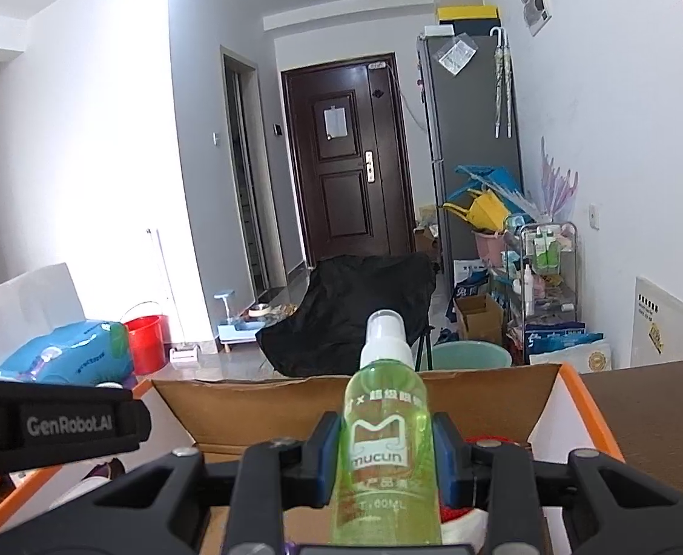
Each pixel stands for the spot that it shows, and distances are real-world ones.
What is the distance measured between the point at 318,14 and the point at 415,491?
461.5 cm

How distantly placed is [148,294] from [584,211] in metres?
2.468

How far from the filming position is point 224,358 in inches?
103.61

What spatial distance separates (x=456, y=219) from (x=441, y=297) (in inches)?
19.63

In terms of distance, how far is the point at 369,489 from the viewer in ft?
0.350

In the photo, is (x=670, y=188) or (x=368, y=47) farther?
(x=368, y=47)

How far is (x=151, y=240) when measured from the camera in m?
2.600

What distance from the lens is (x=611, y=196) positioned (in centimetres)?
129.8

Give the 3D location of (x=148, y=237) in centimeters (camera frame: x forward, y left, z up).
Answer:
(260.0, 119.3, 26.3)

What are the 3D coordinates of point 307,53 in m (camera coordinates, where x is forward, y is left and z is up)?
(4.209, 0.391, 2.295)

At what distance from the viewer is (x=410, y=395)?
0.138 meters

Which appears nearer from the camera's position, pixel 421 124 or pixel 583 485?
pixel 583 485

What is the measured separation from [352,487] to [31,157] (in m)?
3.519

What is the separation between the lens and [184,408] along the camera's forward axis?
348 mm

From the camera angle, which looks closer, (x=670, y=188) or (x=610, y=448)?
(x=610, y=448)

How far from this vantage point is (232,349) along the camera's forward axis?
2.732m

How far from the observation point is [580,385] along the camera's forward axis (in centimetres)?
23.5

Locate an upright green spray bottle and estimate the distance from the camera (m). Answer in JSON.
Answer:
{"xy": [384, 454], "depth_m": 0.116}
